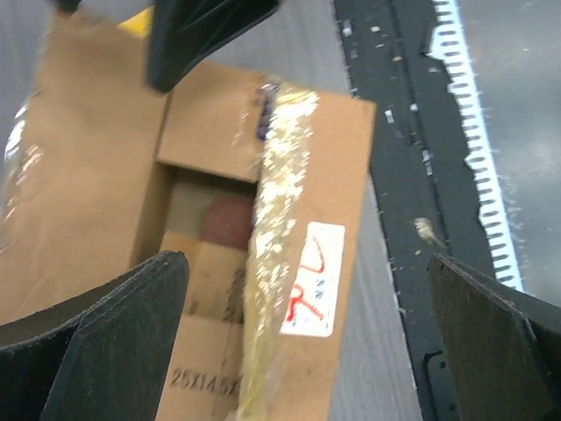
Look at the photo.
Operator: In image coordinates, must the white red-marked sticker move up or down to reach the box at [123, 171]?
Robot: up
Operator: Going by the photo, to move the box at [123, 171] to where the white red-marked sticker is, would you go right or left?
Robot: right
